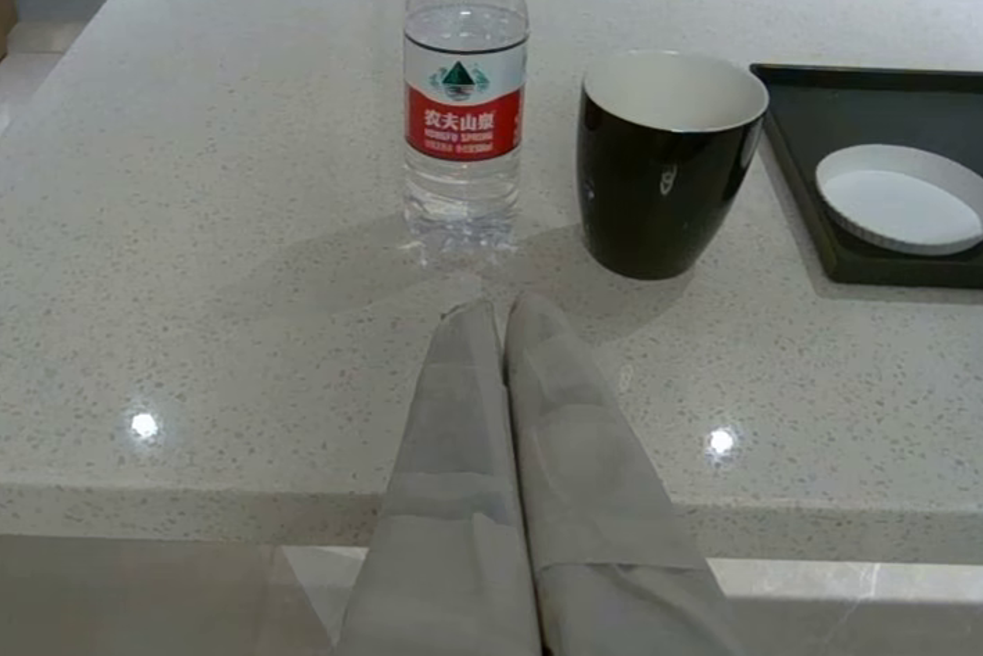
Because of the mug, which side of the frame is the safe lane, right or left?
Left
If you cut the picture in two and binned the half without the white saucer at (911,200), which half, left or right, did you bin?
Left
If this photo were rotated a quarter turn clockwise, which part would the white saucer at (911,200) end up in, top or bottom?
Bottom
